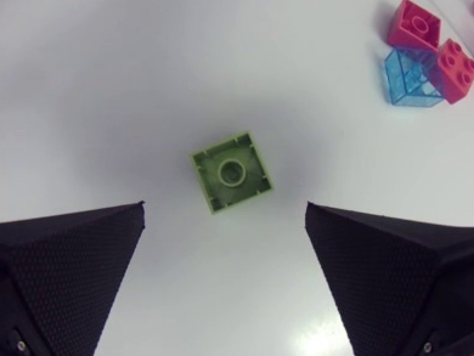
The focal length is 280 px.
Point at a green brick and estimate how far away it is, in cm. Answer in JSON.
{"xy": [227, 164], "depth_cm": 13.4}
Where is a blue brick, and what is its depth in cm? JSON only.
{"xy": [411, 62], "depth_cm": 13.2}
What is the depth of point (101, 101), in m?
0.169
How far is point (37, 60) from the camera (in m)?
0.186
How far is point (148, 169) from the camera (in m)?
0.156
